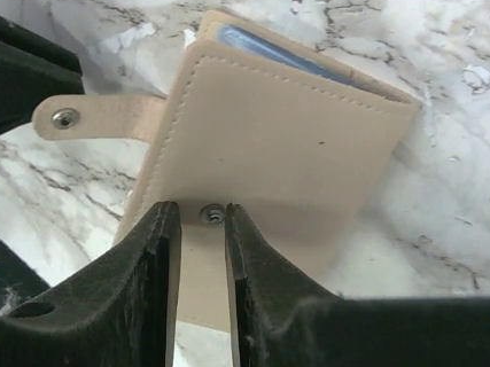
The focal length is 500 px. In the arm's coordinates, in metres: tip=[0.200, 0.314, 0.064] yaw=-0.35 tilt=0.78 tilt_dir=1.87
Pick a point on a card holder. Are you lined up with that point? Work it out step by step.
Card holder: at (281, 127)
Spot straight below the gripper: (211, 207)
Error right in the image ≈ 0.019 m
Error up in the image ≈ 0.025 m
Image right, in the arm's axes = (cos(yaw), sin(yaw)) = (cos(-0.35), sin(-0.35)) = (0.939, -0.343)
Image up, in the arm's axes = (-sin(yaw), cos(yaw)) = (0.343, 0.939)
Move = error right × image right + error up × image up = 0.019 × (0.939, -0.343) + 0.025 × (0.343, 0.939) = (0.026, 0.017) m
Goal = tip + move = (0.200, 0.314) + (0.026, 0.017) = (0.226, 0.331) m
Distance to move = √(0.026² + 0.017²) = 0.031 m
Lined up (within 0.02 m)? 0.031 ≥ 0.02, so no
